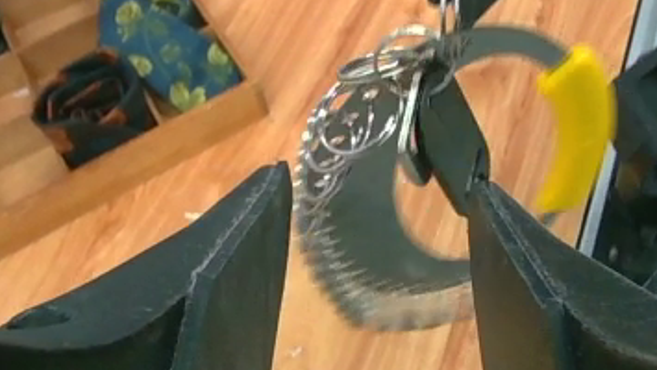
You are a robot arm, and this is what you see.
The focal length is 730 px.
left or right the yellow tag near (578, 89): right
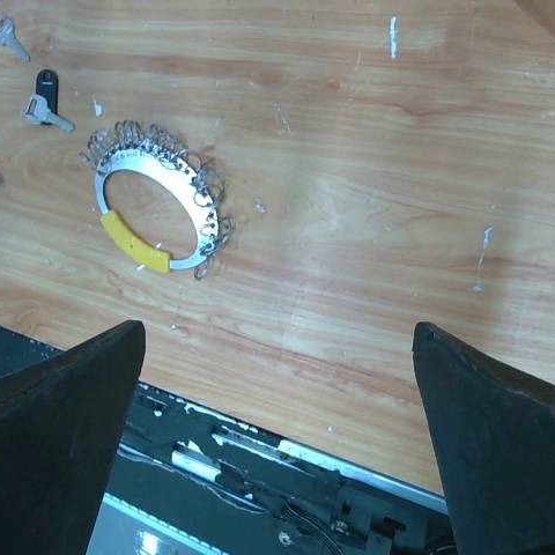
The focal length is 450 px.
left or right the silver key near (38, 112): left
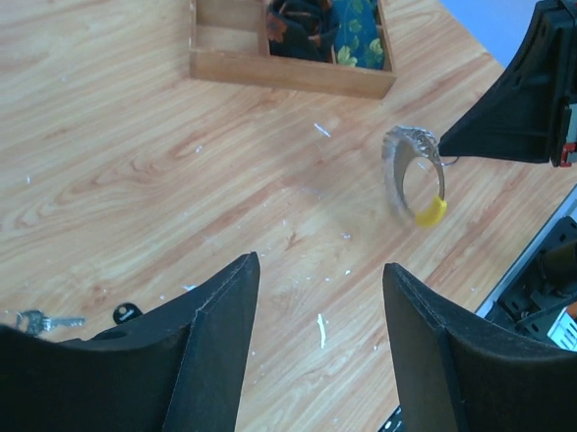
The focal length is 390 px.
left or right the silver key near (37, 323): left
